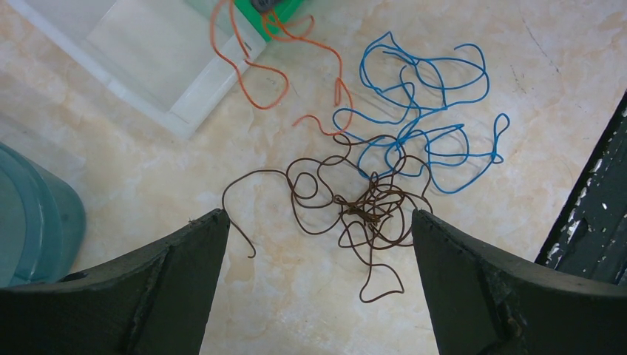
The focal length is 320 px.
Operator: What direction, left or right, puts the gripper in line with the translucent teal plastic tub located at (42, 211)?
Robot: left
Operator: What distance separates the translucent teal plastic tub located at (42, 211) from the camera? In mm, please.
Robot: 240
